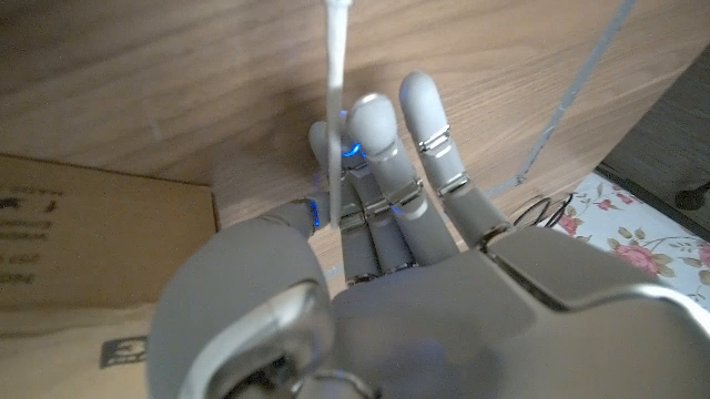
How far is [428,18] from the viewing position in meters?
0.128

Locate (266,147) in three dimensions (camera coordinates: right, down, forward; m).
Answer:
(-0.050, -0.033, 0.141)

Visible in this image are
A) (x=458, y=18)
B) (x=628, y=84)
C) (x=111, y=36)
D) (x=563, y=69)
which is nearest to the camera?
(x=111, y=36)

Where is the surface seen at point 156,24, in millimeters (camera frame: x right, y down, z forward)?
(-74, -64, 91)

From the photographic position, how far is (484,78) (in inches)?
6.69

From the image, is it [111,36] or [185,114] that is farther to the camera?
[185,114]

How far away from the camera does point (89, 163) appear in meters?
0.112

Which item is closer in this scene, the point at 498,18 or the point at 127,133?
the point at 127,133

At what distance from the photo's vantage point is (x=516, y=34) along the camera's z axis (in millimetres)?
157

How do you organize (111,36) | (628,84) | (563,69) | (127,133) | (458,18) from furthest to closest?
(628,84) → (563,69) → (458,18) → (127,133) → (111,36)

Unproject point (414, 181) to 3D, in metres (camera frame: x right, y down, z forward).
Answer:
(0.025, -0.011, 0.101)

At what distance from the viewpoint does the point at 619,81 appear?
0.237 m

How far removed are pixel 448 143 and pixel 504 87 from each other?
0.389ft

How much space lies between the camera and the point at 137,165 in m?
0.121

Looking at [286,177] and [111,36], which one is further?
[286,177]

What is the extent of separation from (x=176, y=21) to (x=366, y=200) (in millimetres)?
98

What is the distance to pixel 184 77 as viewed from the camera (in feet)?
0.345

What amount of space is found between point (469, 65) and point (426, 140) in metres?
0.089

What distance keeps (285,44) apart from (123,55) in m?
0.061

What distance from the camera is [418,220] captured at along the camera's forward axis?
0.097 metres

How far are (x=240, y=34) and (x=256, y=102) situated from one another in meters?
0.027

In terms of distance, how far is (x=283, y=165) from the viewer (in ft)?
0.502
